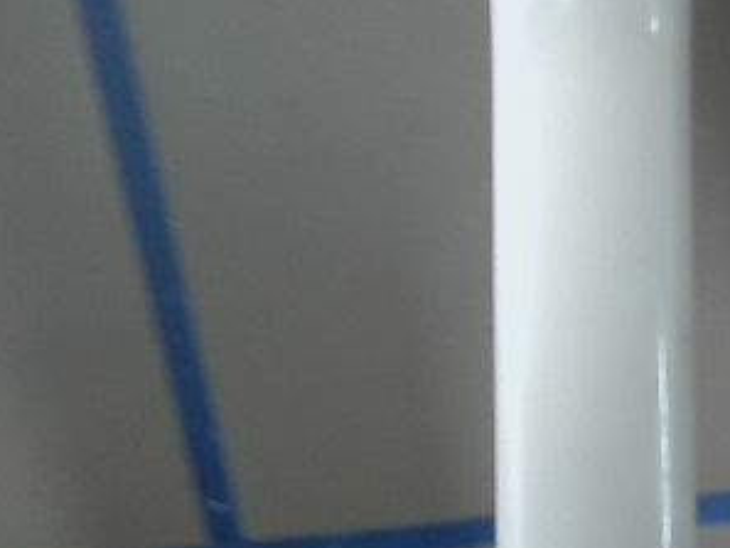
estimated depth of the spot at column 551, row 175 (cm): 13.0
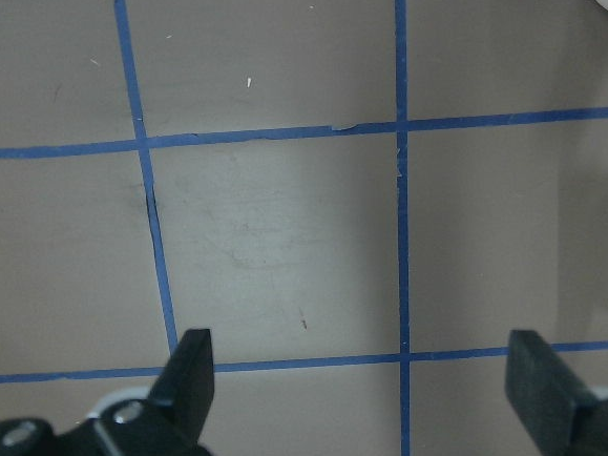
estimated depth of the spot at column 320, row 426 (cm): 49.7
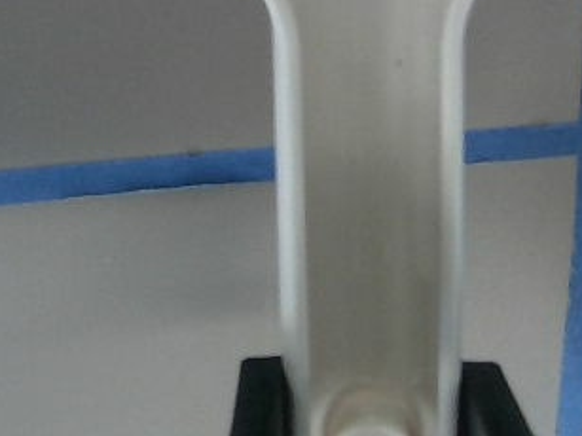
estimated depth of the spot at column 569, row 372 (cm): 25.0
